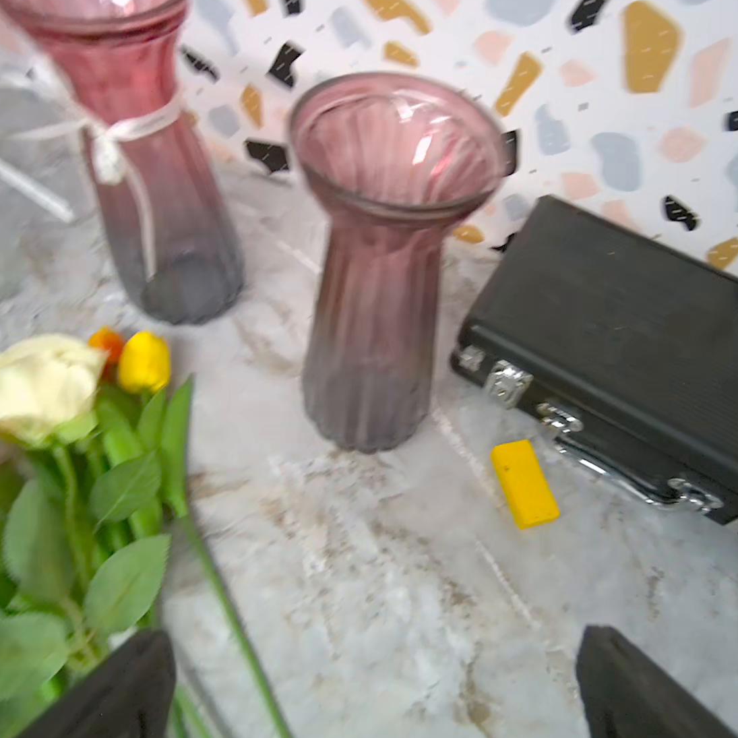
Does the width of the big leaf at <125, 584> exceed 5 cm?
no
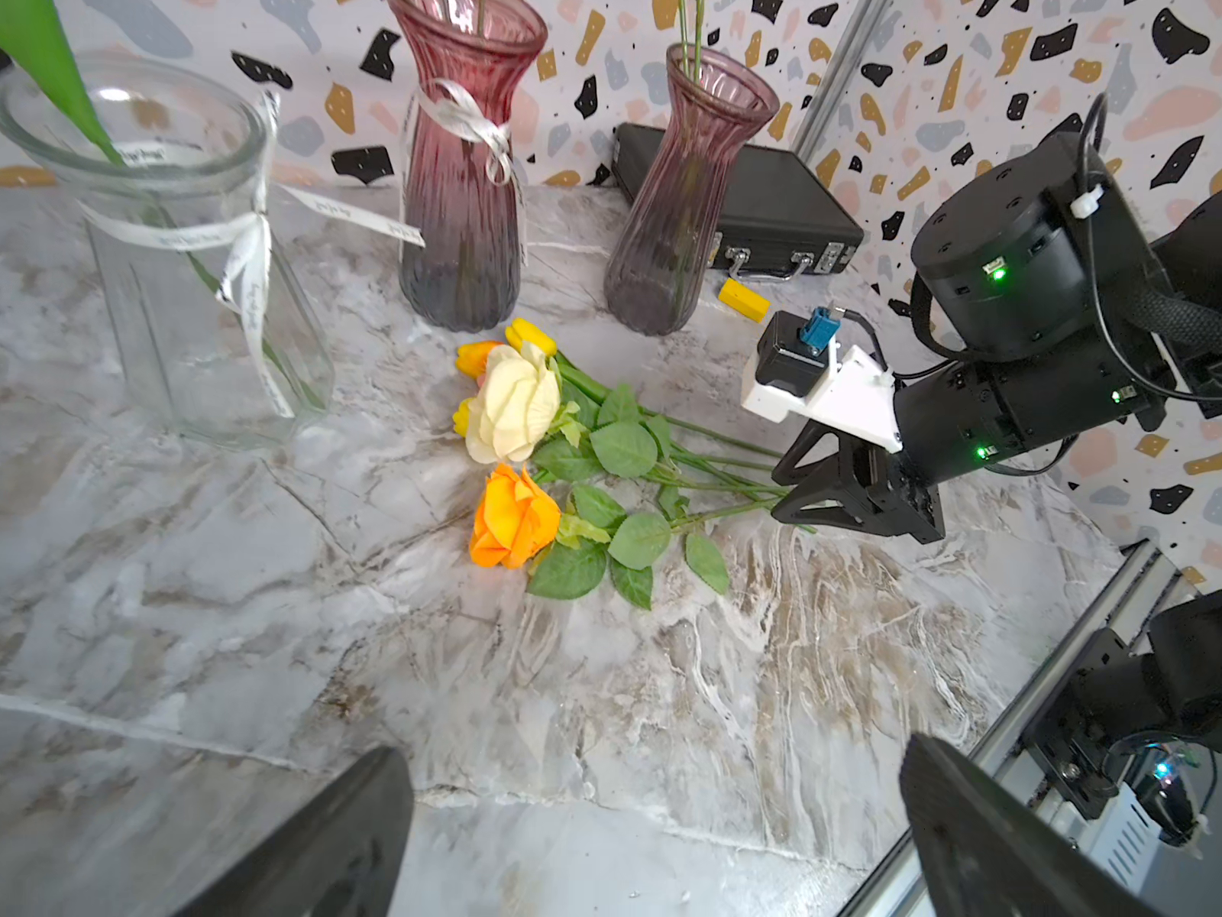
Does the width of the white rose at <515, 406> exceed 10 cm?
no
